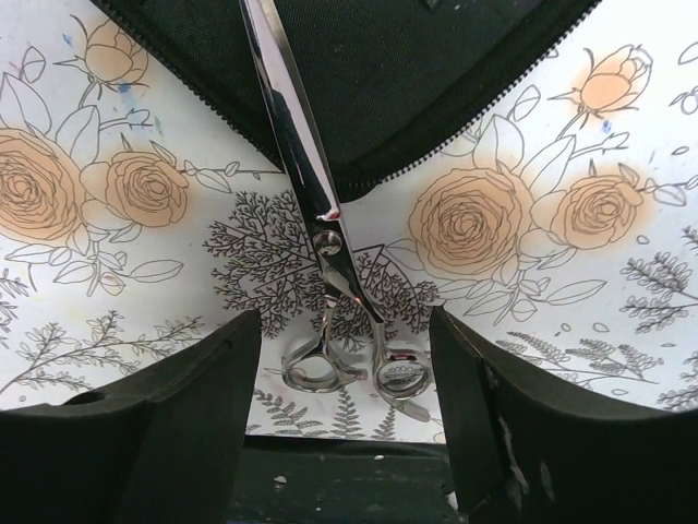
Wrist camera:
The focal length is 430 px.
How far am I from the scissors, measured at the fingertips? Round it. about 4 cm
